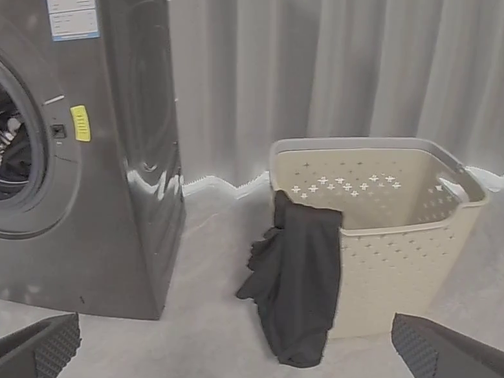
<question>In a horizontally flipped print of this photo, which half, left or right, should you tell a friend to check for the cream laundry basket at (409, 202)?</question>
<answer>left</answer>
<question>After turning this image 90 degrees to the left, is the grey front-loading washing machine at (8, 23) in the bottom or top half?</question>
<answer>bottom</answer>
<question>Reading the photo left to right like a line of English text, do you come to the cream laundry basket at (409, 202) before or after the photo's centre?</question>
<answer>after</answer>
